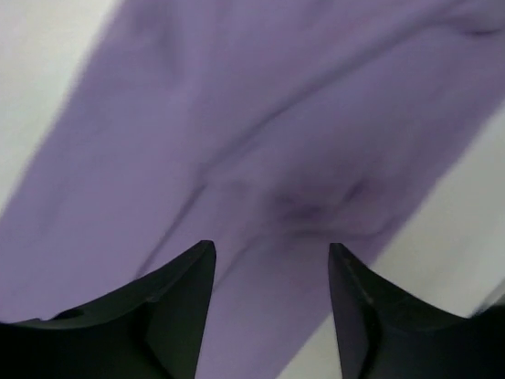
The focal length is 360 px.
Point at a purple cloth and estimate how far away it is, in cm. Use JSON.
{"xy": [274, 123], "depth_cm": 23.1}
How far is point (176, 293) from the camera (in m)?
0.10
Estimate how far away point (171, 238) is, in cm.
24.9
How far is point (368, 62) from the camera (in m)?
0.22
